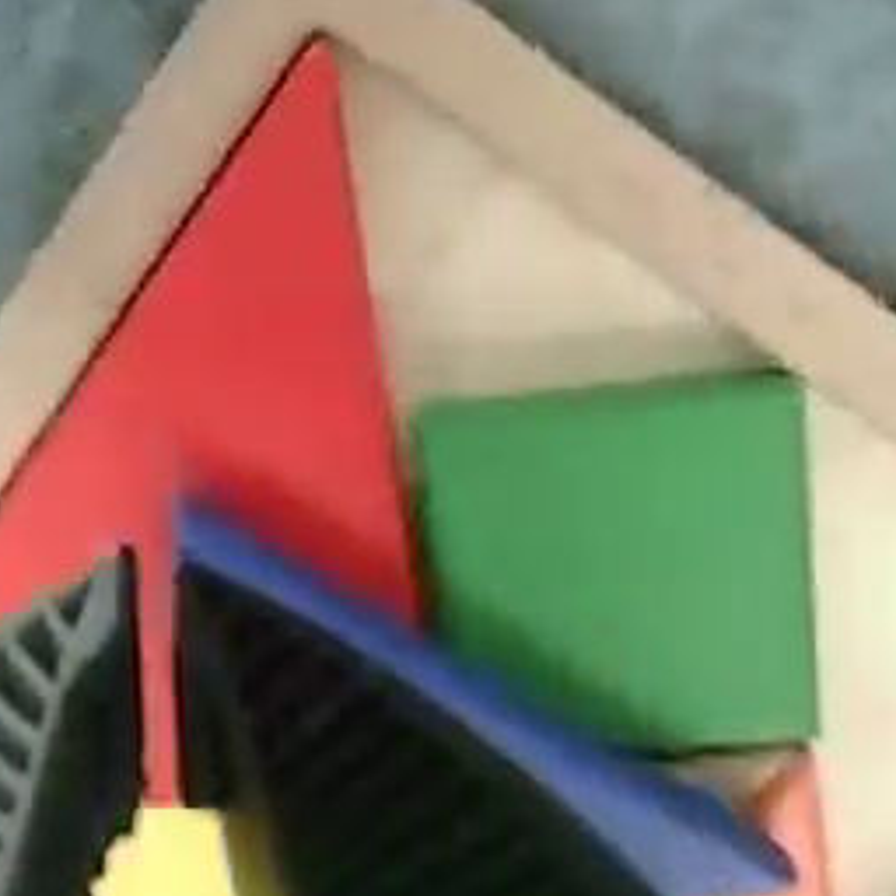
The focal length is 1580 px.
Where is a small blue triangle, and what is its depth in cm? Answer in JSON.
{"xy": [680, 838], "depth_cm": 14.4}
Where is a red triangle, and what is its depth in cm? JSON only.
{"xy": [236, 397], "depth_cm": 14.7}
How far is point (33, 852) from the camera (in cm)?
9.6
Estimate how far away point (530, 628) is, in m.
0.151
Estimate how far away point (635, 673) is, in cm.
15.1
